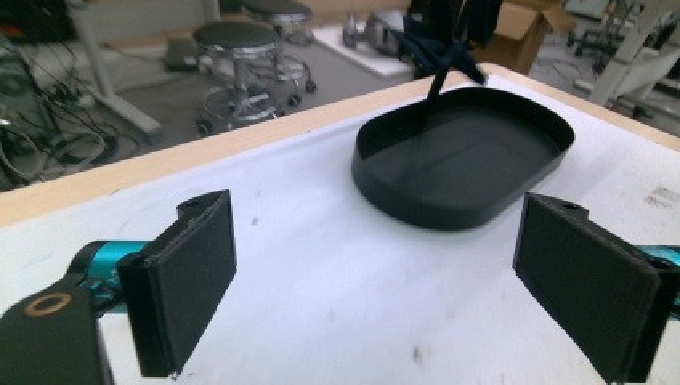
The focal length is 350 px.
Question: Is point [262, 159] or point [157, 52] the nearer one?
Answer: Point [262, 159]

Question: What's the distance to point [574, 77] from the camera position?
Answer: Around 2.540 metres

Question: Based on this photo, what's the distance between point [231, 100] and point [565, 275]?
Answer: Around 1.576 metres

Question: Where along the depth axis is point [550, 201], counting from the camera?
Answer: Around 0.090 metres

